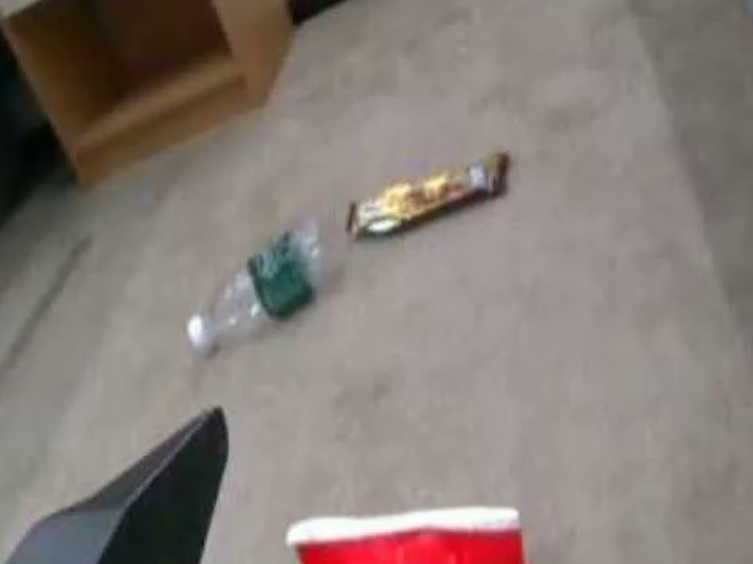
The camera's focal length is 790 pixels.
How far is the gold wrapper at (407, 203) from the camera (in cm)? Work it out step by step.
Physical span ≈ 20.3 cm
Endpoints: (348, 226), (508, 165)
Span in pixels = √((508 − 348)² + (226 − 165)²) = 171 px
Distance from the camera = focal length × physical span / span in pixels = 790 × 20.3 / 171 = 93.8 cm
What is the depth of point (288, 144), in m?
1.254
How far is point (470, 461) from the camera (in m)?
0.643
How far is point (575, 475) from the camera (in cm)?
59.1
